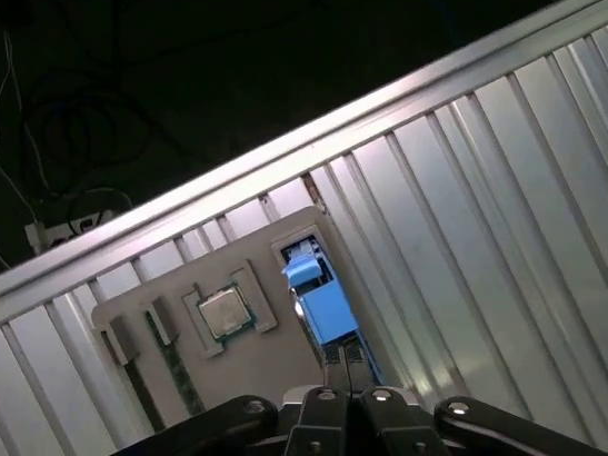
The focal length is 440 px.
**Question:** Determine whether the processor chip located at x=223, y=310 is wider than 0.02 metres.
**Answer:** yes

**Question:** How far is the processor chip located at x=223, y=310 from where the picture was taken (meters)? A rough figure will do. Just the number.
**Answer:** 0.35

